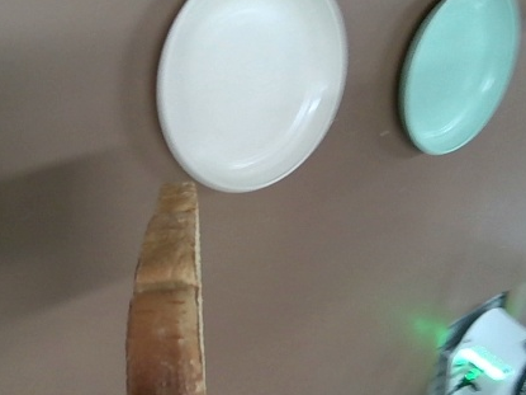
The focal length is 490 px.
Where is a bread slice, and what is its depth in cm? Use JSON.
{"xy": [169, 324], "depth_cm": 12.1}
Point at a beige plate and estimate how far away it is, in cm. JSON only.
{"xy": [252, 70], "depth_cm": 43.8}
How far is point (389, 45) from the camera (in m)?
0.532
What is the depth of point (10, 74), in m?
0.349
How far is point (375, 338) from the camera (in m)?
0.763
